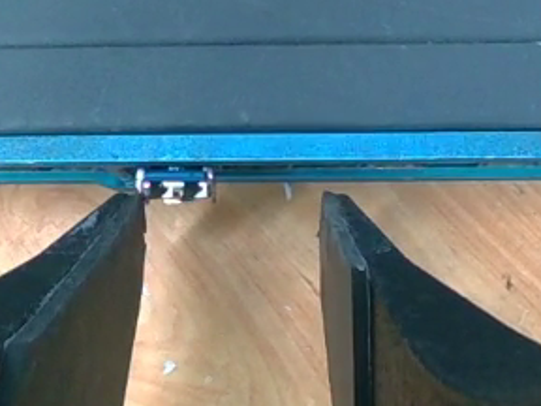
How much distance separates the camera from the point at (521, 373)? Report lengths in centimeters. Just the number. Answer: 7.4
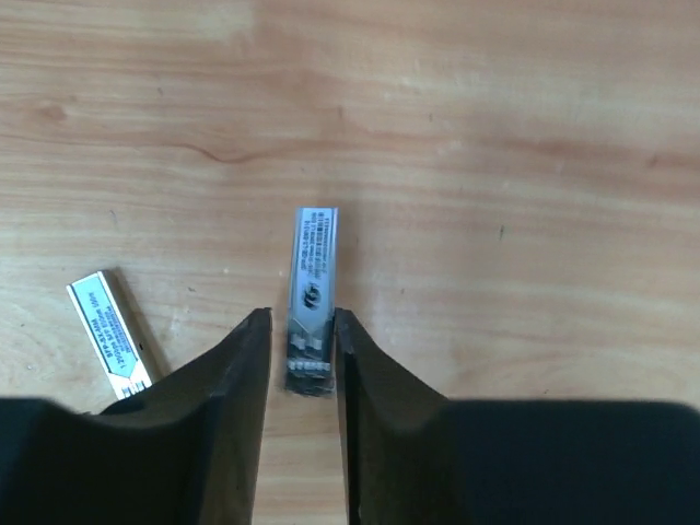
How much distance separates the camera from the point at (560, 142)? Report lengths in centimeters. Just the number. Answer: 16.6
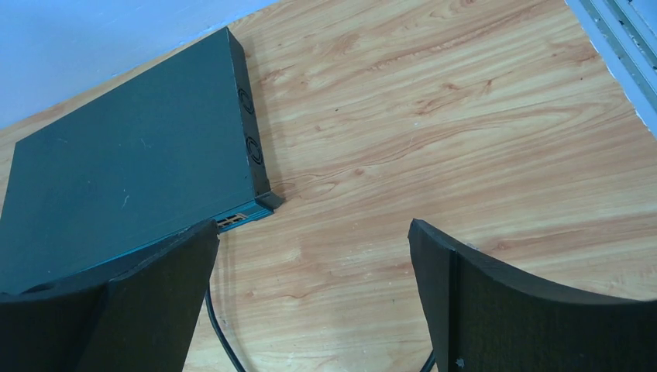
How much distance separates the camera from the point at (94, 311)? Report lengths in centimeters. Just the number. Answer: 7.1
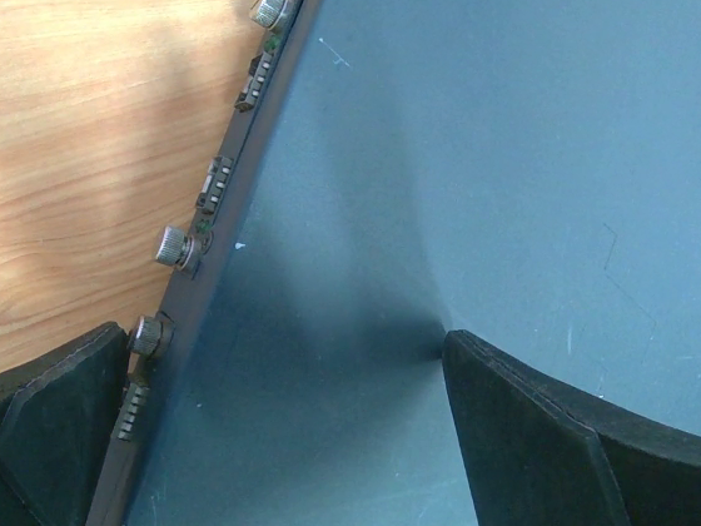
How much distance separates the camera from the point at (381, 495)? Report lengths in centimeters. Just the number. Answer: 14.6
